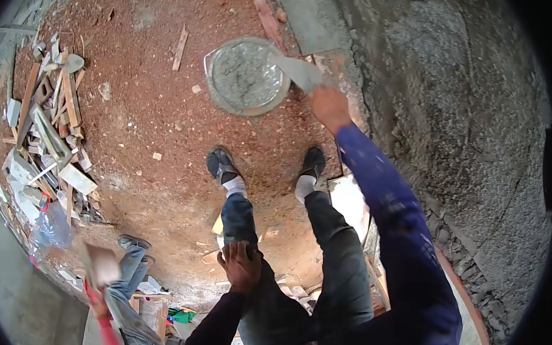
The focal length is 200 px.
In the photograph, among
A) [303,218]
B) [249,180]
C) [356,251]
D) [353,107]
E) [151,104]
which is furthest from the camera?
[303,218]

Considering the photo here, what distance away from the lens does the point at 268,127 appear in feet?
2.68

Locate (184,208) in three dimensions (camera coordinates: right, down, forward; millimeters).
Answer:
(-492, 195, 964)

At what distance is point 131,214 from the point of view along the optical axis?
928 millimetres

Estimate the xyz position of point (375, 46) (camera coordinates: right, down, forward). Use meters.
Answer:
(0.364, -0.443, 0.524)

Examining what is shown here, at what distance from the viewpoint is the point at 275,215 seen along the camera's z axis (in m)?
1.10

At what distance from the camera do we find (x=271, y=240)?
3.948ft

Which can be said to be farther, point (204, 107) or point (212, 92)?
point (204, 107)

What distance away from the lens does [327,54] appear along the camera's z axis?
27.32 inches

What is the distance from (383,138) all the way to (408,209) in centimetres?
57.6

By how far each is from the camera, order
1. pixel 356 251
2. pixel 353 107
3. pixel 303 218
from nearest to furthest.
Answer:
pixel 356 251, pixel 353 107, pixel 303 218

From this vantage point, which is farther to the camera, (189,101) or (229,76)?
(189,101)

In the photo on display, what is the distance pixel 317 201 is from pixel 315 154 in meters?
0.23

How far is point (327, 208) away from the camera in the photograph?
691mm

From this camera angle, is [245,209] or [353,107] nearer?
[245,209]

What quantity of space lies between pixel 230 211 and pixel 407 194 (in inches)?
23.48

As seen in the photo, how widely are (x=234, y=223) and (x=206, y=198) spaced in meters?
0.38

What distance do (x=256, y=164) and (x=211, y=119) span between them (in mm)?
297

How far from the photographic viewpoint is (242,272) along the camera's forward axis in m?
0.47

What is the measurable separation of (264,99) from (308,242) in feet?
3.26

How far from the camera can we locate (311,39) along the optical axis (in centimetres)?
64.6

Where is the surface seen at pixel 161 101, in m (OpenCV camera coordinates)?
(-0.457, -0.292, 0.660)

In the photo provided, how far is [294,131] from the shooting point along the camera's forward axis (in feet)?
2.79
